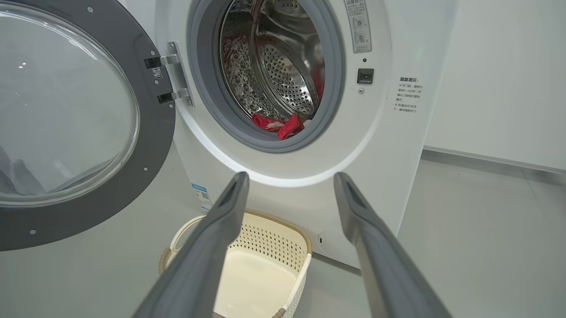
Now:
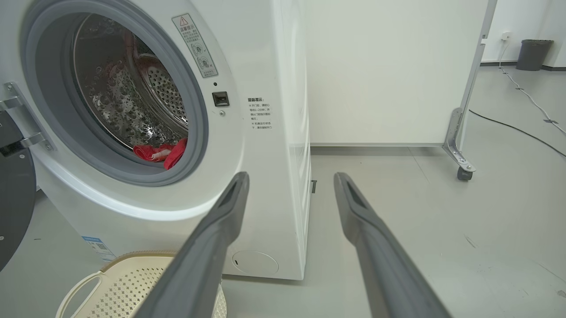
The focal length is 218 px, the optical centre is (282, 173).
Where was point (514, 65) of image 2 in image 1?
out of view
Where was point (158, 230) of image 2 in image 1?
[258, 193]
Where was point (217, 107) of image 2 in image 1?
[358, 83]
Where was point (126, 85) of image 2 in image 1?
[245, 59]
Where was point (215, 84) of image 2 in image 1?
[364, 60]
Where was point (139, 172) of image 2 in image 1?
[257, 138]
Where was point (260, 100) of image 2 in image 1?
[413, 81]
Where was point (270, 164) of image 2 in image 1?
[396, 149]
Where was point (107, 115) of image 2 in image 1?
[230, 84]
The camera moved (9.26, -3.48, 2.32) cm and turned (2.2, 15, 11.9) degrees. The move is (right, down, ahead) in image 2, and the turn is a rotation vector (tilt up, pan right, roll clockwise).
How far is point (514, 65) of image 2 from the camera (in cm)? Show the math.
In image 1: out of view, so can't triangulate
Depth ≈ 216.5 cm
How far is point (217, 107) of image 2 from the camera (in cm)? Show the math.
In image 1: (358, 83)
Lens distortion: small
Corrected for the turn = (358, 83) rotated by (-2.2, -15, -11.9) degrees = (280, 89)
Disparity in x = 280 − 217 = 63 px
Pixels from centre = 280 − 282 = -2 px
Depth = (focal length × move right − pixels from centre × move ahead) / disparity = (218 × 9.26 − (-2) × 2.32) / 63 = (2018.68 − (-4.64)) / 63 = 2023.32 / 63 = 32.1 cm
